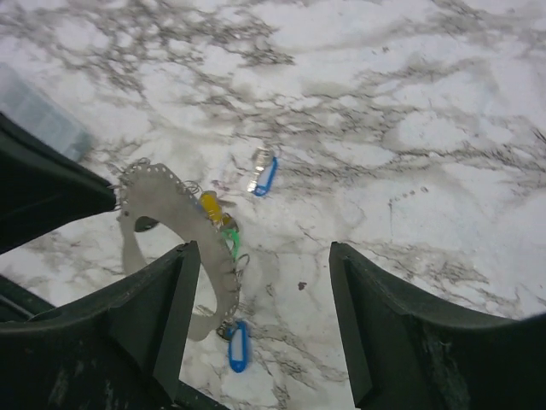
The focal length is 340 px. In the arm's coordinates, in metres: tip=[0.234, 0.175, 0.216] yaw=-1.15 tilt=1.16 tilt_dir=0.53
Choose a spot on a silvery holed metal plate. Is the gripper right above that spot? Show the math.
Silvery holed metal plate: at (152, 192)
Going straight down, the gripper lands at: (319, 279)
Error right in the image ~ -0.103 m
Error up in the image ~ 0.057 m
Image right, in the arm's axes = (cos(yaw), sin(yaw)) = (cos(-1.15), sin(-1.15)) = (0.408, -0.913)
Image up, in the arm's axes = (-sin(yaw), cos(yaw)) = (0.913, 0.408)
Move = error right * image right + error up * image up = -0.103 * (0.408, -0.913) + 0.057 * (0.913, 0.408) = (0.010, 0.117) m
Goal = tip + move = (0.234, 0.175) + (0.010, 0.117) = (0.244, 0.292) m
Length of the move = sqrt(0.010**2 + 0.117**2) = 0.117 m
Lined up (within 0.02 m)? 0.117 >= 0.02, so no
